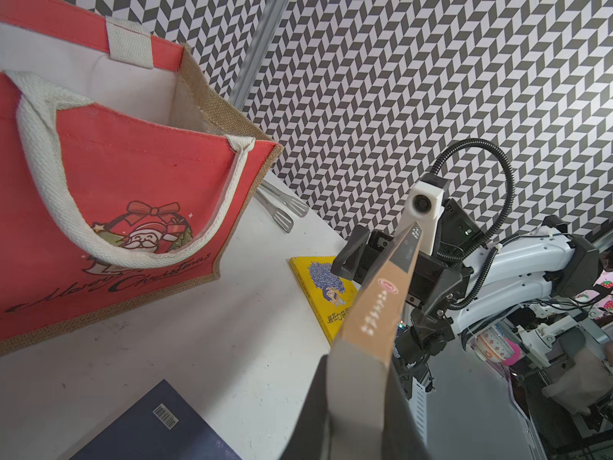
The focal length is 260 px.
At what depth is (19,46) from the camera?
0.256 metres

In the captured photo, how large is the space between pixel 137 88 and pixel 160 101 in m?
0.029

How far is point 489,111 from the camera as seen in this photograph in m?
0.614

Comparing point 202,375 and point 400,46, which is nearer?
point 202,375

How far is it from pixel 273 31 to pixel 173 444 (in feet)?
2.808

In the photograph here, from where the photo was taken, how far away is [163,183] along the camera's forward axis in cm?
24.8

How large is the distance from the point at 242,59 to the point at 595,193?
960 mm

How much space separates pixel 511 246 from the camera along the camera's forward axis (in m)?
0.374

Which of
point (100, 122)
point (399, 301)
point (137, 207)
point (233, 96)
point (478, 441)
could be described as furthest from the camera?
point (233, 96)

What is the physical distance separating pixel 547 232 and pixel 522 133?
0.352m

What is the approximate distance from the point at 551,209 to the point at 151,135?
34.00 inches

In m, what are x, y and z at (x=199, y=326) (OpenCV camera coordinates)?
(-0.155, 0.132, 0.384)

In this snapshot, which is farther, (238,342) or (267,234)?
(267,234)

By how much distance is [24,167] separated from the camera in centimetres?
17.8

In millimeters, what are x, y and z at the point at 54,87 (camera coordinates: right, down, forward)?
(-148, -79, 166)

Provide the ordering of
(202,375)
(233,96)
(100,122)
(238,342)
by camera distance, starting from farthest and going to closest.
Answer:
(233,96), (238,342), (202,375), (100,122)

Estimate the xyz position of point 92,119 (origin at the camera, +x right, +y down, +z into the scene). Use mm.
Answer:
(-139, -68, 180)

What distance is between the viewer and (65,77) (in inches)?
11.37

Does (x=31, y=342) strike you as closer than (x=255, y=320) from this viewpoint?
Yes

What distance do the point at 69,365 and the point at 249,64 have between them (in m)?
0.745

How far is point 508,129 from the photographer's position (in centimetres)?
61.3

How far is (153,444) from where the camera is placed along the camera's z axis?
10.12 inches

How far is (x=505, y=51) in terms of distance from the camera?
575 millimetres
